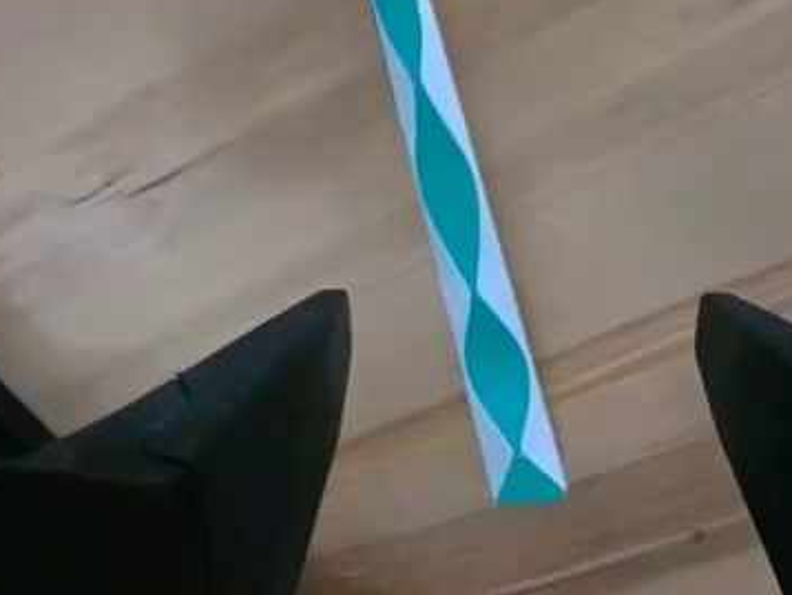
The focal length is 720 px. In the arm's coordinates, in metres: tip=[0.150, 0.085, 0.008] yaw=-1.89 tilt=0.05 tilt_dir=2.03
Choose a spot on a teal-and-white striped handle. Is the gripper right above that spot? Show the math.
Teal-and-white striped handle: at (439, 164)
Going straight down, the gripper lands at: (532, 295)
Error right in the image ≈ -0.014 m
Error up in the image ≈ 0.025 m
Image right, in the arm's axes = (cos(yaw), sin(yaw)) = (cos(-1.89), sin(-1.89)) = (-0.314, -0.949)
Image up, in the arm's axes = (-sin(yaw), cos(yaw)) = (0.949, -0.314)
Move = error right × image right + error up × image up = -0.014 × (-0.314, -0.949) + 0.025 × (0.949, -0.314) = (0.028, 0.005) m
Goal = tip + move = (0.150, 0.085) + (0.028, 0.005) = (0.178, 0.090) m
Distance to move = √(0.028² + 0.005²) = 0.028 m
Lined up (within 0.02 m)? 0.028 ≥ 0.02, so no
